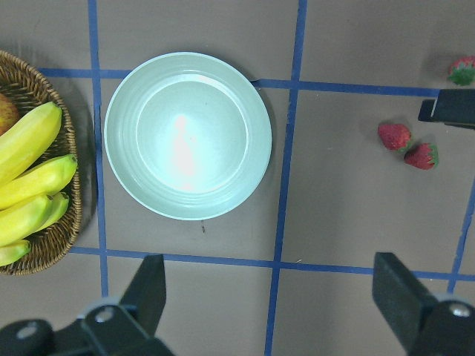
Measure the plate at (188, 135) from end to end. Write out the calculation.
Physical span ~ 19.7 cm
Edges: (187, 52), (187, 219)
Span in the image = 219 - 52 = 167 px
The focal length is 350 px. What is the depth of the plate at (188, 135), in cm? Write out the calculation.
Depth = focal length * physical span / span in the image = 350 * 19.7 / 167 = 41.3 cm
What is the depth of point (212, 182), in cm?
43.6
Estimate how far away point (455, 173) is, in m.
0.432
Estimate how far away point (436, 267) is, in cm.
46.5
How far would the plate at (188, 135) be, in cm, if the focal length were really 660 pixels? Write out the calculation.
Depth = focal length * physical span / span in the image = 660 * 19.7 / 167 = 77.9 cm
